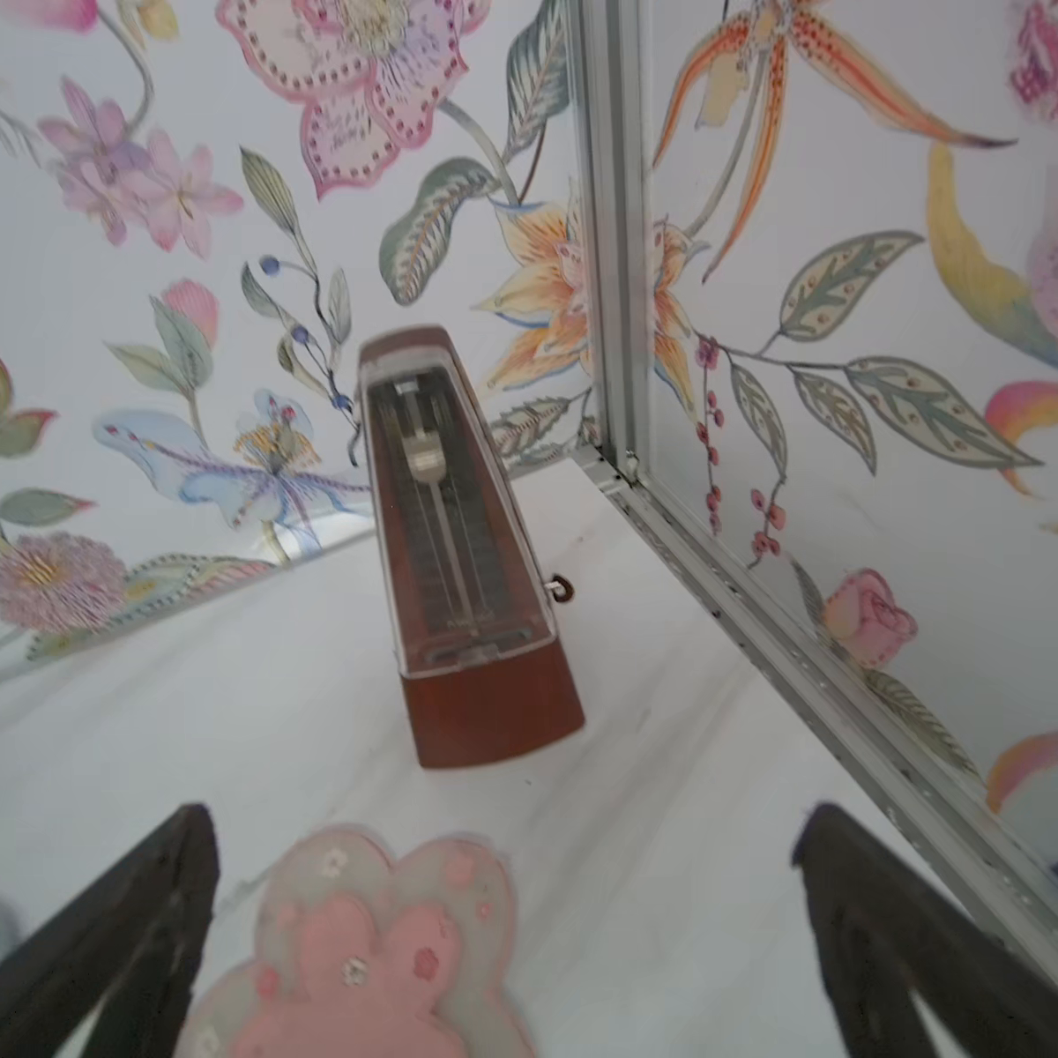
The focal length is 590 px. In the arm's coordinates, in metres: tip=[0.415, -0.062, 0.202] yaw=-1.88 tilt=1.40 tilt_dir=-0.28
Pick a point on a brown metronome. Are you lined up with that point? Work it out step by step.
Brown metronome: pixel (473, 567)
Where the gripper would land if it went straight down: below the image
Offset right in the image ≈ -0.024 m
Offset up in the image ≈ 0.155 m
Image right, in the arm's axes = (cos(yaw), sin(yaw)) = (cos(-1.88), sin(-1.88)) = (-0.304, -0.953)
Image up, in the arm's axes = (-sin(yaw), cos(yaw)) = (0.953, -0.304)
Move = offset right × image right + offset up × image up = -0.024 × (-0.304, -0.953) + 0.155 × (0.953, -0.304) = (0.155, -0.024) m
Target = tip + move = (0.415, -0.062) + (0.155, -0.024) = (0.570, -0.086) m
Distance to move = √(0.155² + (-0.024)²) = 0.157 m
Lined up (within 0.02 m)? 0.157 ≥ 0.02, so no
